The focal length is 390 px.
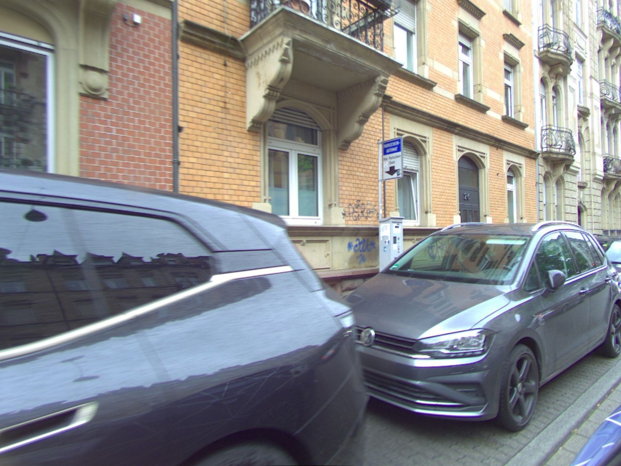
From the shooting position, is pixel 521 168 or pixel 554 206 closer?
pixel 521 168

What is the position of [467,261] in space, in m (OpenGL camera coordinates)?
(2.05, -0.36, -5.02)

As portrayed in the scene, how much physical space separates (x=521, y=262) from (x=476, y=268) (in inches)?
60.5

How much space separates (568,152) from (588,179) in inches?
200

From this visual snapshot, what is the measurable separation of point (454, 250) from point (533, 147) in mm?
10789

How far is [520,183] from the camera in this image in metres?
13.0

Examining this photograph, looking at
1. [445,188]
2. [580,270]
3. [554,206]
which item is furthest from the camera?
[554,206]

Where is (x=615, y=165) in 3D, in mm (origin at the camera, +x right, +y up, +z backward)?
(16347, 3481, -20636)

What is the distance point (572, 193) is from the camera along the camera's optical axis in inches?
627

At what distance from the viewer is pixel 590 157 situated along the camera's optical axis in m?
17.9

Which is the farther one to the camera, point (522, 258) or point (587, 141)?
point (587, 141)

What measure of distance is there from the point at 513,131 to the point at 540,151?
6.13ft

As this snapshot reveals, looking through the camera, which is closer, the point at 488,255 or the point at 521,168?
the point at 488,255

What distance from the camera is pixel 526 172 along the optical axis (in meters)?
13.0

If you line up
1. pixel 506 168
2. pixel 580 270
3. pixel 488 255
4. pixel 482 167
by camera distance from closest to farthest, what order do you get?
pixel 580 270 → pixel 488 255 → pixel 482 167 → pixel 506 168

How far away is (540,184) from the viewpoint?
13705 millimetres

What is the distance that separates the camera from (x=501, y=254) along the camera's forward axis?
18.3 feet

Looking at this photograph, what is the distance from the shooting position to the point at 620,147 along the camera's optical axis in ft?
71.2

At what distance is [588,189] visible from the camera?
17806 millimetres

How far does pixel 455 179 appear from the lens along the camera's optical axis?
32.8ft

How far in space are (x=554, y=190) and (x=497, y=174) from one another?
4.82 metres

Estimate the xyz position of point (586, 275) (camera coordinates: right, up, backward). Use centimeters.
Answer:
(283, -42, -396)

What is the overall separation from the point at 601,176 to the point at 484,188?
449 inches
